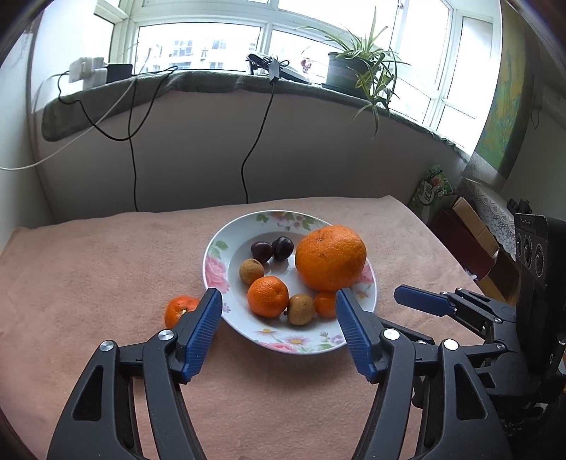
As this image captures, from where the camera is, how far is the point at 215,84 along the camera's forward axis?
309 millimetres

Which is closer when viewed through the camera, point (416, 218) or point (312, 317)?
point (312, 317)

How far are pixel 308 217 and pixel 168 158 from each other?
0.29 meters

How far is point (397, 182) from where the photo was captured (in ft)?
2.17

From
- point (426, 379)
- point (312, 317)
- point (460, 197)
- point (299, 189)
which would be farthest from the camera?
point (460, 197)

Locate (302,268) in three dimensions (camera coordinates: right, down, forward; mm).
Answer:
(23, 33, 211)

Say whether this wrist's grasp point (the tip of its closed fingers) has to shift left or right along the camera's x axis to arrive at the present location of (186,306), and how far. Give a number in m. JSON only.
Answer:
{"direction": "left", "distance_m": 0.075}

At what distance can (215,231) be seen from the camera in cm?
27.7

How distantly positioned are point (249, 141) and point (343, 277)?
329 millimetres

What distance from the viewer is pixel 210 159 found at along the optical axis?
0.39 m

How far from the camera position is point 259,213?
268 millimetres

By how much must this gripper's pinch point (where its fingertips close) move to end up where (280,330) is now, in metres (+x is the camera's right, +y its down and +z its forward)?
(0.002, 0.047, 0.044)

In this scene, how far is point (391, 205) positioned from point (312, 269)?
33.3cm

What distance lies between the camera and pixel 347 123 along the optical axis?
452 mm

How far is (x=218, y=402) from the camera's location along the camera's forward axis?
0.13 meters

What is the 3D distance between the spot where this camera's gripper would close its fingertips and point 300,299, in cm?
6.7

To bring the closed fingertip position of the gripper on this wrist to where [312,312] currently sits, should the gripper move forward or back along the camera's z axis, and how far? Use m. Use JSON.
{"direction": "forward", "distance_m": 0.058}

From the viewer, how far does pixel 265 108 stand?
1.213 feet

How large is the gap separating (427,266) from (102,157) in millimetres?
621

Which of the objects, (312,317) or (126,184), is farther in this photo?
(126,184)

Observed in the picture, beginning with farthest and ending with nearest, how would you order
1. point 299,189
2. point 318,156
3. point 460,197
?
point 460,197, point 299,189, point 318,156

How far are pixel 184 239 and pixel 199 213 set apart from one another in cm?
5.9

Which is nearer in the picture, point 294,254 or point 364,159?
point 294,254

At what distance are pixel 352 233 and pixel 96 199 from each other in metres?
0.49

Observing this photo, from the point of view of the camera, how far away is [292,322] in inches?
7.27

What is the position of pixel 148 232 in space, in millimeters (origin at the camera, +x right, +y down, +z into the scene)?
(-172, -4, 250)

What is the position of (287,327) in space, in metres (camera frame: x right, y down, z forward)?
(0.007, 0.083, 0.183)
